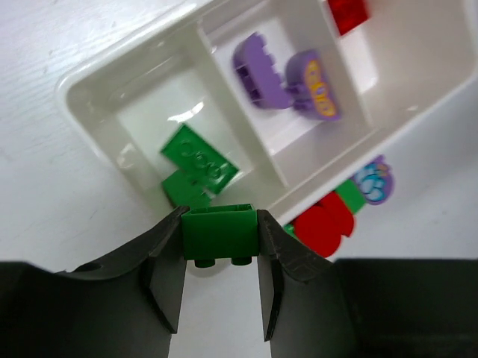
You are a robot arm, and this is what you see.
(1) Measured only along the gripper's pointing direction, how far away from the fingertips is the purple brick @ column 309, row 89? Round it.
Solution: 13 centimetres
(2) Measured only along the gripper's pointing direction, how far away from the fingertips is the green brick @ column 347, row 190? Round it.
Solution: 9 centimetres
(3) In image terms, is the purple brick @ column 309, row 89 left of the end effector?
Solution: no
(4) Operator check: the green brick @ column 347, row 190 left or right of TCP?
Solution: right
